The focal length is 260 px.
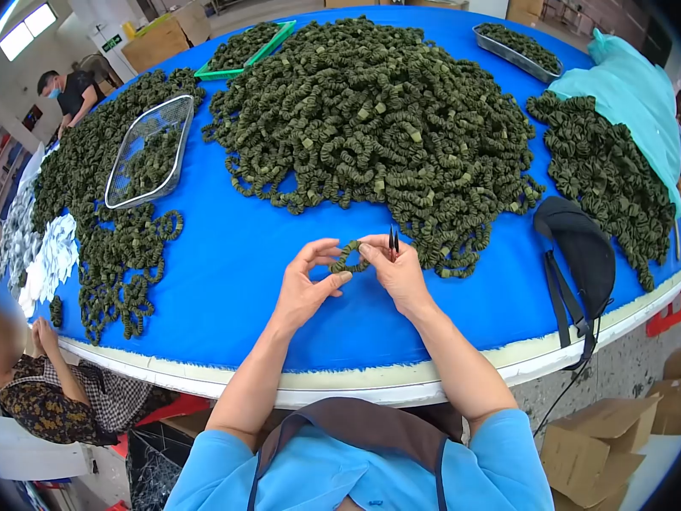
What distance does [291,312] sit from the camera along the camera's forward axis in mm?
332

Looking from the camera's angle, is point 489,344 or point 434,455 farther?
point 489,344

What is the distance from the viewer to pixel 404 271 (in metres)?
0.334

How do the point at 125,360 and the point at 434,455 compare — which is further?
the point at 125,360

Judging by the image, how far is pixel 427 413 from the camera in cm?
46.4

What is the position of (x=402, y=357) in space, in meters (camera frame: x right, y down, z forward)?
(0.097, 0.160, 0.381)

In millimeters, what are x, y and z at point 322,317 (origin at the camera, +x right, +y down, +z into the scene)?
(-29, 102, 419)

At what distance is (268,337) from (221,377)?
0.167 metres

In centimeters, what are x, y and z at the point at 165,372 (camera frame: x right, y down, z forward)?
(-34.7, 23.9, 40.0)

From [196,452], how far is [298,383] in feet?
0.651

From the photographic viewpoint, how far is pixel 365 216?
46.8 centimetres

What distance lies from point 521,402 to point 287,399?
1.270 meters

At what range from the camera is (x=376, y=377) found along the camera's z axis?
37.4 centimetres

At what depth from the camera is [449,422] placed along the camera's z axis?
0.434m

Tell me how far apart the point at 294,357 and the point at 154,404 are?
0.808 m

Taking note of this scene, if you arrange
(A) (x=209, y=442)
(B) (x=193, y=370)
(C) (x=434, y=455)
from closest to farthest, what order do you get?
(C) (x=434, y=455)
(A) (x=209, y=442)
(B) (x=193, y=370)

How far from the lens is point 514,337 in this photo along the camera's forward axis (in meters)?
0.361

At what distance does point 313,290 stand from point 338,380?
0.521ft

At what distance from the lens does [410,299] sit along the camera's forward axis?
328 millimetres

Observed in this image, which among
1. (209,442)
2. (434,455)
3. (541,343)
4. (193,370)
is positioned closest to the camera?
(434,455)

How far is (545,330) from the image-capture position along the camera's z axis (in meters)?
0.354

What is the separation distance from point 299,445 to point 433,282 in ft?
1.046
